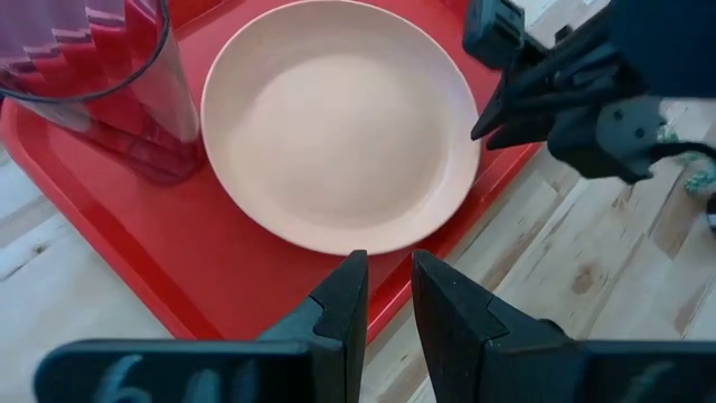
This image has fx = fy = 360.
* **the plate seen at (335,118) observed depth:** 13.9 inches
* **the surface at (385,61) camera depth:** 14.8 inches
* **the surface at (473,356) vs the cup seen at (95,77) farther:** The cup seen at (95,77)
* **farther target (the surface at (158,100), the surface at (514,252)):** The surface at (514,252)
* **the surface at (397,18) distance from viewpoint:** 14.2 inches
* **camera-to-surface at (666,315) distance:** 14.7 inches
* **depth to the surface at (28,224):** 11.1 inches
